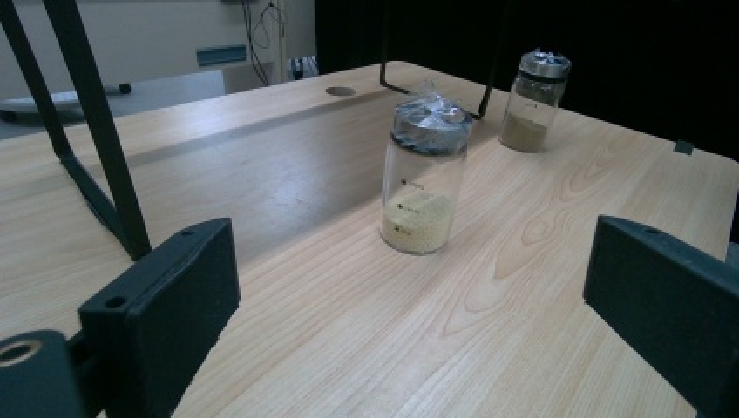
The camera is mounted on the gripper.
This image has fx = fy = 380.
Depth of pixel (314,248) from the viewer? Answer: 0.324 metres
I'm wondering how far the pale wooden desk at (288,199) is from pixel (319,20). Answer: 1.462 metres
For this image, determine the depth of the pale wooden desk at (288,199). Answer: 0.388 metres
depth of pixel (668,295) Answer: 0.074 metres
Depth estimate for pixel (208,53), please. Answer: 1.560 metres
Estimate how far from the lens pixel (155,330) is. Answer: 0.063 metres
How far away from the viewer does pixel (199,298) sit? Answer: 0.076 metres
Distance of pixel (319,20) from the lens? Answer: 1.606 metres
